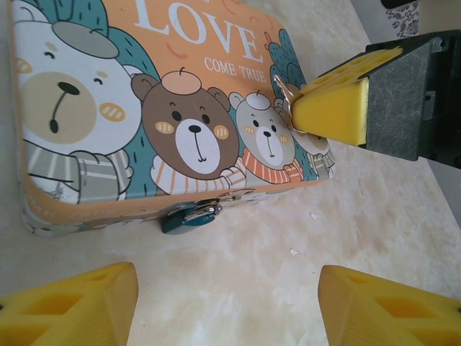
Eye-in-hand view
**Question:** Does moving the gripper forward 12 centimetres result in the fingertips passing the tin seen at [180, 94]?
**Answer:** yes

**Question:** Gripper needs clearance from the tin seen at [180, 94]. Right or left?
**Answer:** right

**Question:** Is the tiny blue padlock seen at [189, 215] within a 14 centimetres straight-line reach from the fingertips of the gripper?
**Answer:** yes

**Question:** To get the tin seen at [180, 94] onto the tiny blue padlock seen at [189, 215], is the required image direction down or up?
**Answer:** down

